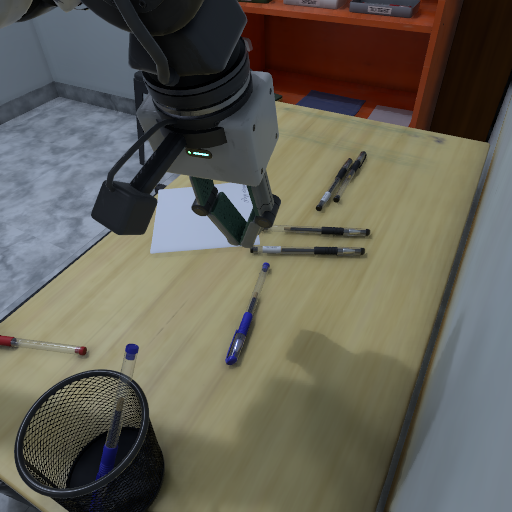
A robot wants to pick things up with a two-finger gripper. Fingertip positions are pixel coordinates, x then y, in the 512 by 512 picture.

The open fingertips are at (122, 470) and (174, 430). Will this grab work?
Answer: No

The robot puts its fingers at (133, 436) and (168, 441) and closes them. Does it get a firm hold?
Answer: Yes

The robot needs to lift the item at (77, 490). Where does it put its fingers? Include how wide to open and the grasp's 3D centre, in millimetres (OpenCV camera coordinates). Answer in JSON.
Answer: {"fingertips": [[125, 417], [157, 392]], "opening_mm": 30, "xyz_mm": [-92, 120, 343]}

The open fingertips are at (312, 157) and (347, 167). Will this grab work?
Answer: No

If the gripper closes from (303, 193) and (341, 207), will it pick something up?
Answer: No

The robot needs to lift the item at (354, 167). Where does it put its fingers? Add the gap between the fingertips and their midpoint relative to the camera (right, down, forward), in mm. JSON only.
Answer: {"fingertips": [[332, 174], [358, 180]], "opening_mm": 45, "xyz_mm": [146, -128, 692]}

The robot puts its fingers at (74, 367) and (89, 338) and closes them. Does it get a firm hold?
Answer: Yes

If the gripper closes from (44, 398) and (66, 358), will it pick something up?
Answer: No

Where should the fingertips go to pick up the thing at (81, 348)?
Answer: [[76, 364], [86, 341]]

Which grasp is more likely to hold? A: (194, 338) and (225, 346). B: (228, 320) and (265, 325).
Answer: B

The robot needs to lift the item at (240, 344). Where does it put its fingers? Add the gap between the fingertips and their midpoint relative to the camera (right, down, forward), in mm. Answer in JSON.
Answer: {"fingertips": [[227, 323], [259, 329]], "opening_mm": 37, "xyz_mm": [-14, 80, 480]}

